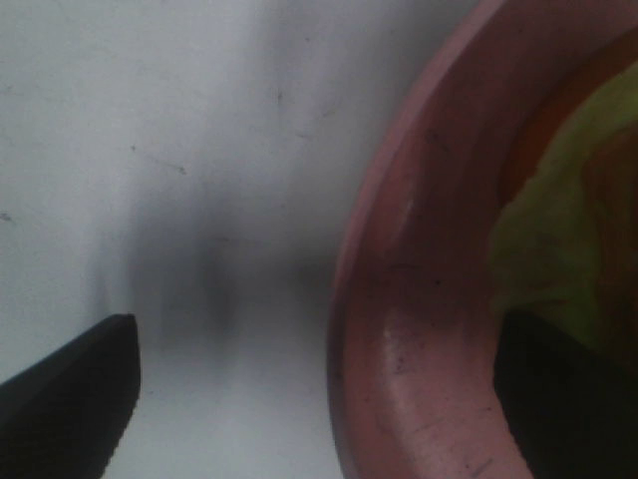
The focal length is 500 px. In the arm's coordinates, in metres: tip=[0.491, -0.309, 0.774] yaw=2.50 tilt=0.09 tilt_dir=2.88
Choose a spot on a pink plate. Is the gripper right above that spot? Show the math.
Pink plate: at (399, 299)
Spot straight below the gripper: (312, 312)
Offset right in the picture ≈ 0.021 m
Offset up in the picture ≈ 0.011 m
Picture right, in the arm's axes = (cos(yaw), sin(yaw)) = (cos(2.50), sin(2.50)) = (-0.801, 0.598)
Picture up, in the arm's axes = (-sin(yaw), cos(yaw)) = (-0.598, -0.801)
Move = offset right × picture right + offset up × picture up = 0.021 × (-0.801, 0.598) + 0.011 × (-0.598, -0.801) = (-0.023, 0.004) m
Goal = tip + move = (0.491, -0.309) + (-0.023, 0.004) = (0.468, -0.305) m
Length of the move = √((-0.023)² + 0.004²) = 0.023 m
Lined up (within 0.02 m)? 0.023 ≥ 0.02, so no
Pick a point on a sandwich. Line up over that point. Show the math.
Sandwich: at (558, 229)
Spot straight below the gripper: (312, 312)
Offset right in the picture ≈ 0.052 m
Offset up in the picture ≈ 0.032 m
Picture right, in the arm's axes = (cos(yaw), sin(yaw)) = (cos(2.50), sin(2.50)) = (-0.801, 0.598)
Picture up, in the arm's axes = (-sin(yaw), cos(yaw)) = (-0.598, -0.801)
Move = offset right × picture right + offset up × picture up = 0.052 × (-0.801, 0.598) + 0.032 × (-0.598, -0.801) = (-0.061, 0.005) m
Goal = tip + move = (0.491, -0.309) + (-0.061, 0.005) = (0.430, -0.304) m
Length of the move = √((-0.061)² + 0.005²) = 0.061 m
Already lined up (within 0.02 m)? 0.061 ≥ 0.02, so no
